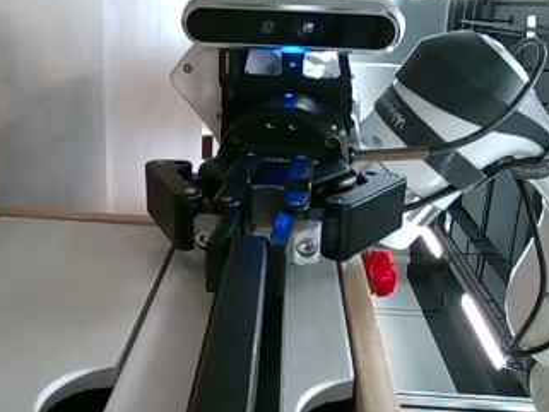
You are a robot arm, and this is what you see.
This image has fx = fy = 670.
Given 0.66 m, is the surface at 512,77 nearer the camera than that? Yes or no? yes
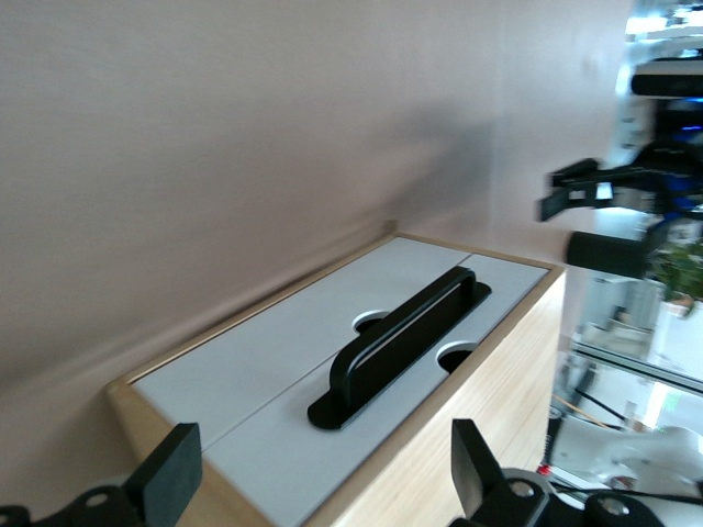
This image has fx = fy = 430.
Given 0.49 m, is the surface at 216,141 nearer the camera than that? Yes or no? yes
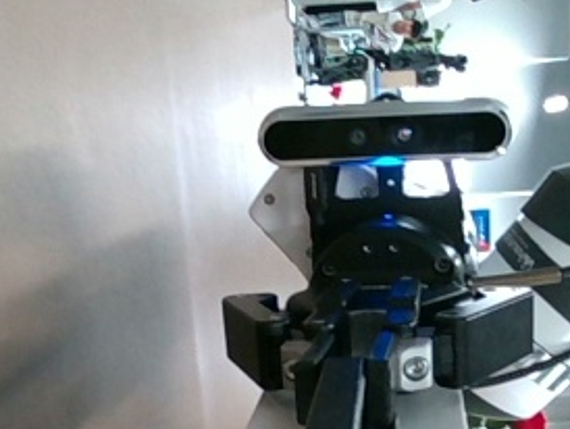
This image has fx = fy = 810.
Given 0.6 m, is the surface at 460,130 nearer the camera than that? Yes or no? yes
